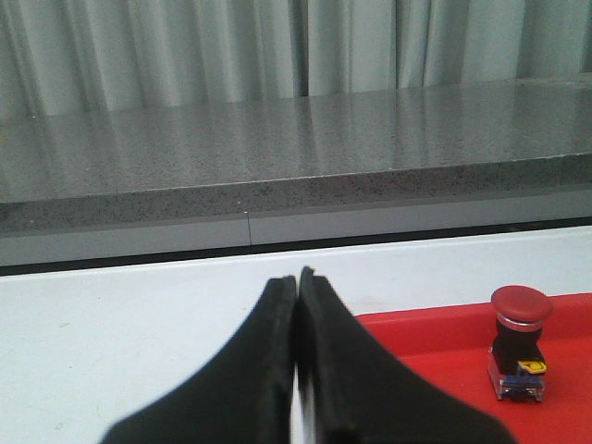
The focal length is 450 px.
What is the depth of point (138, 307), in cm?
48.8
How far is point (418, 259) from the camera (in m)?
0.53
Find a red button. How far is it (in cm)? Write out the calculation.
Position in the image: (518, 342)
Edges: (518, 397), (522, 286)
Size in the image = sqrt((522 - 518)**2 + (397 - 286)**2) = 111 px
Physical size ~ 8.0 cm
Depth = focal length * physical size / size in the image = 450 * 8.0 / 111 = 32.4 cm
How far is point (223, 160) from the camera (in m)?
0.64
